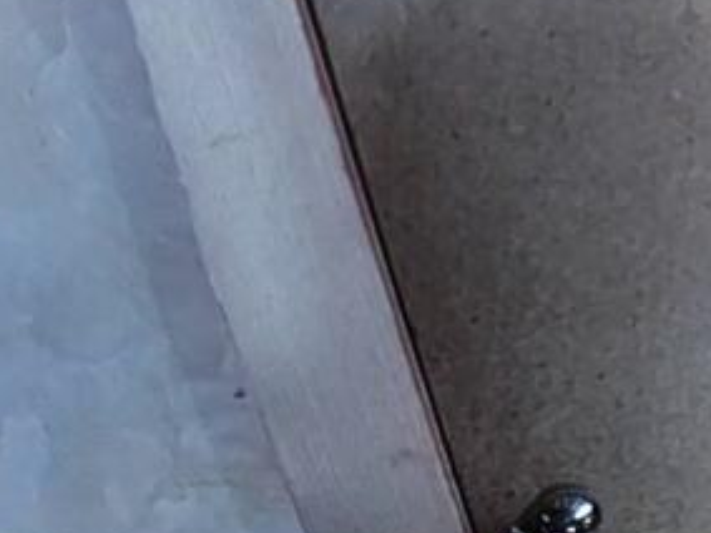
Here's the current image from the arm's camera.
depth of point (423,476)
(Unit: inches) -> 3 in
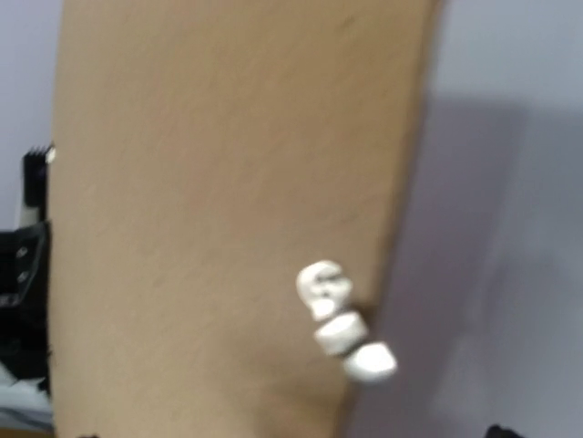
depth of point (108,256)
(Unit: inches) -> 7 in
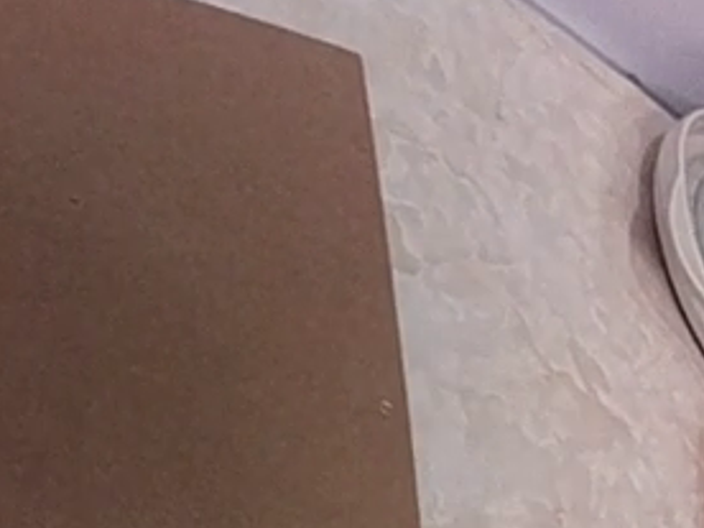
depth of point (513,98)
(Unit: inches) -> 16 in
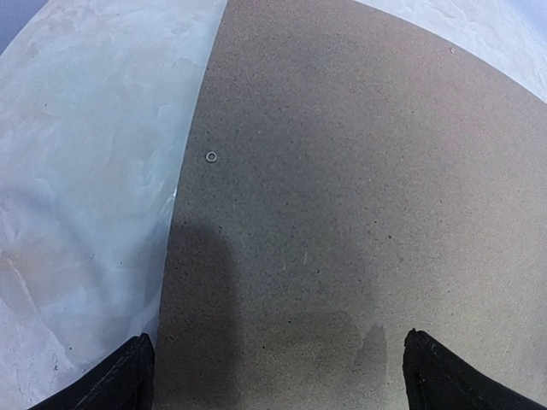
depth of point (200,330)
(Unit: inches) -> 4 in
